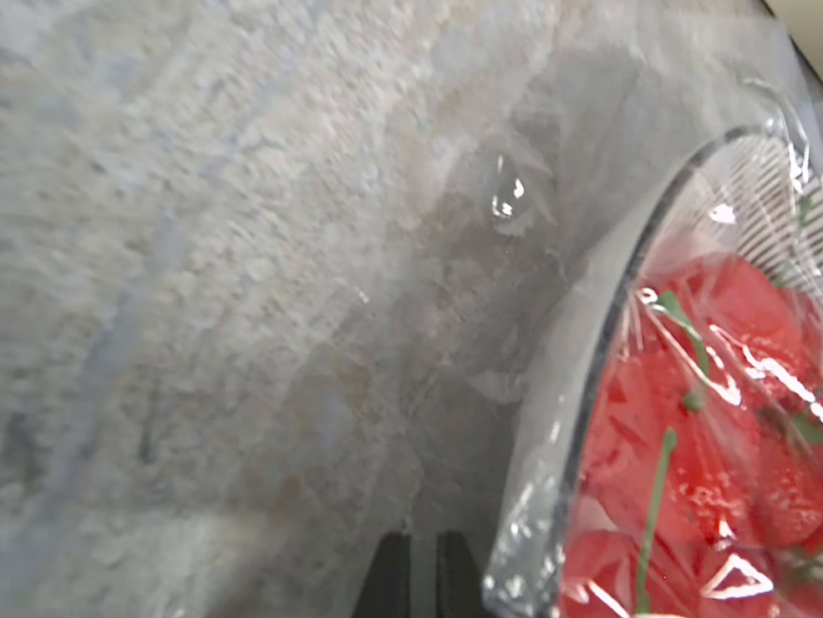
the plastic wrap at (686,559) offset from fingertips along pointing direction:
0.7 in
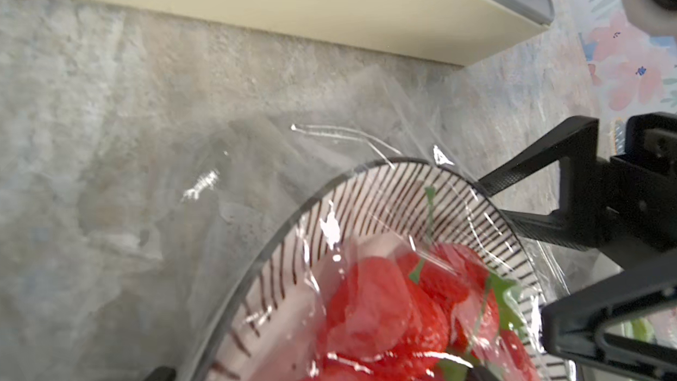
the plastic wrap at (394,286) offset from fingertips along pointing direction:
1.1 in
